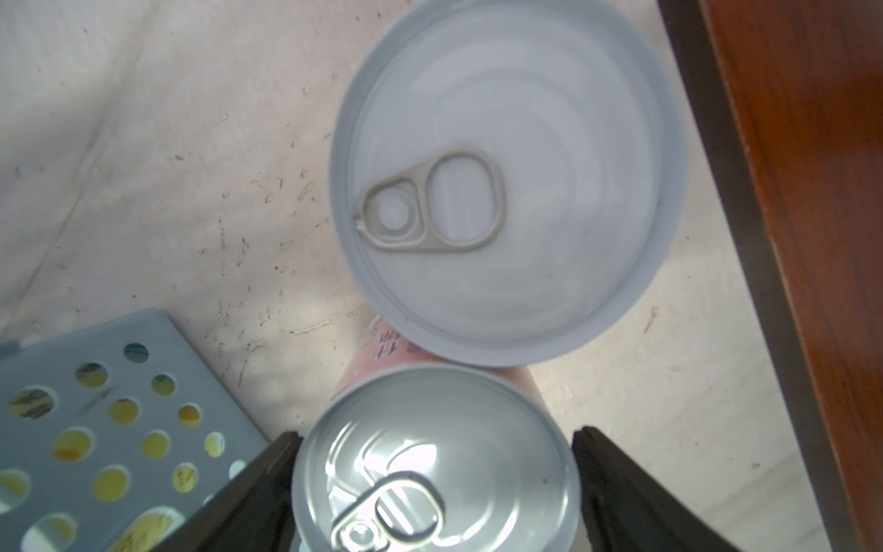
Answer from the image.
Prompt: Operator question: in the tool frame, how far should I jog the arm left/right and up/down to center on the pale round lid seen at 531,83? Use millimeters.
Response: 19 to the right, 91 up

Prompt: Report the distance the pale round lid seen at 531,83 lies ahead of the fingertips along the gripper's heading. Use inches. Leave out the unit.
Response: 0.4

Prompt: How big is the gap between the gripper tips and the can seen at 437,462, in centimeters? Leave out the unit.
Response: 1.4

